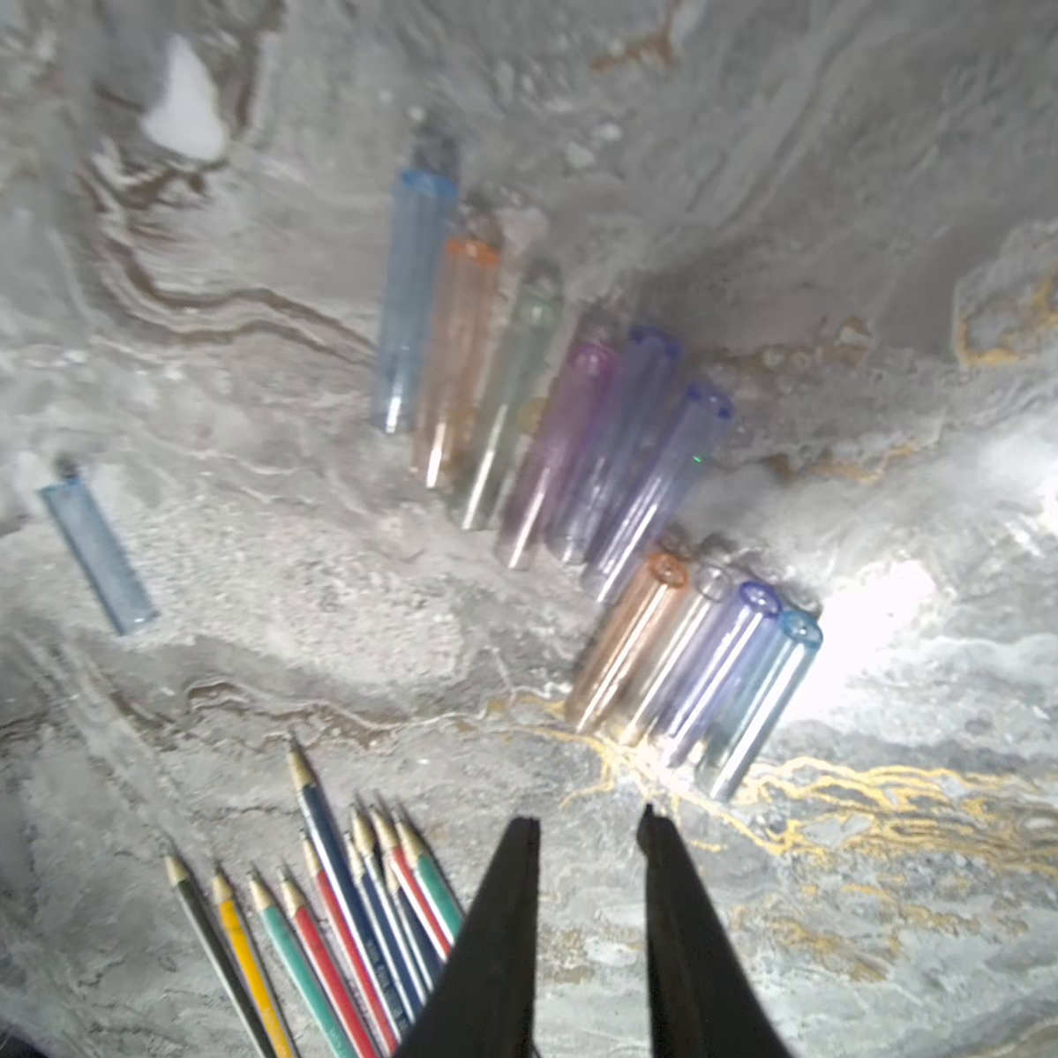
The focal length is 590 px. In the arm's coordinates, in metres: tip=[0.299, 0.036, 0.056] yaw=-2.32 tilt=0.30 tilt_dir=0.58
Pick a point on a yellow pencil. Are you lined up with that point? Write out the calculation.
Yellow pencil: at (236, 935)
Going straight down, the gripper lands at: (666, 669)
Error right in the picture ~ -0.181 m
Error up in the picture ~ -0.171 m
Picture right, in the arm's axes = (cos(yaw), sin(yaw)) = (cos(-2.32), sin(-2.32)) = (-0.681, -0.732)
Picture up, in the arm's axes = (-sin(yaw), cos(yaw)) = (0.732, -0.681)
Move = error right * picture right + error up * picture up = -0.181 * (-0.681, -0.732) + (-0.171) * (0.732, -0.681) = (-0.002, 0.249) m
Goal = tip + move = (0.299, 0.036) + (-0.002, 0.249) = (0.297, 0.285) m
Length of the move = sqrt((-0.002)**2 + 0.249**2) = 0.249 m
Lined up (within 0.02 m)? 0.249 >= 0.02, so no
